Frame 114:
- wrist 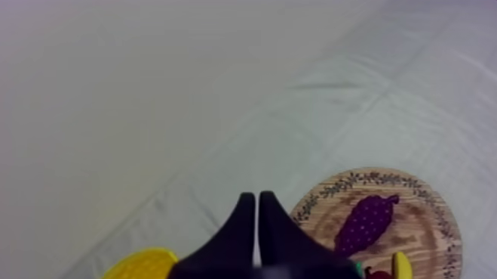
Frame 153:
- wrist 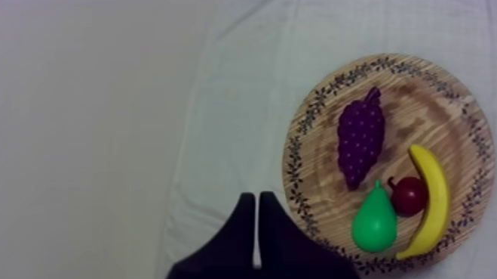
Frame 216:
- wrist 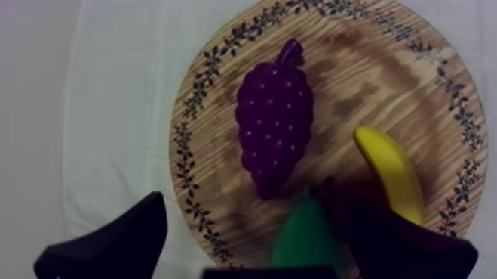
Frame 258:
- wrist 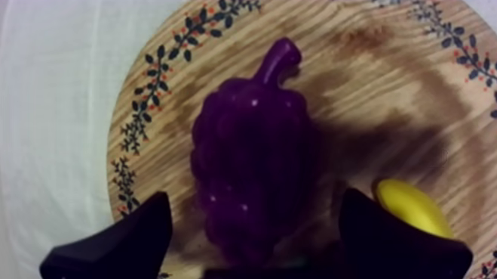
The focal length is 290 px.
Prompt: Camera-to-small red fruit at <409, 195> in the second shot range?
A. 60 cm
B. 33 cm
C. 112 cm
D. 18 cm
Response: B

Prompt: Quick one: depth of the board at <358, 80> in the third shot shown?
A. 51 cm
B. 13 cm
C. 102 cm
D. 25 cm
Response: D

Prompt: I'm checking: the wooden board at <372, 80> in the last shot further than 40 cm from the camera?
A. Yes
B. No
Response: B

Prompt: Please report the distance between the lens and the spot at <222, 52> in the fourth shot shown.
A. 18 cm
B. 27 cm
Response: A

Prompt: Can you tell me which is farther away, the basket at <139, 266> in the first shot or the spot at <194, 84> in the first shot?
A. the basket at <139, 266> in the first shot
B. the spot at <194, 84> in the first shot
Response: B

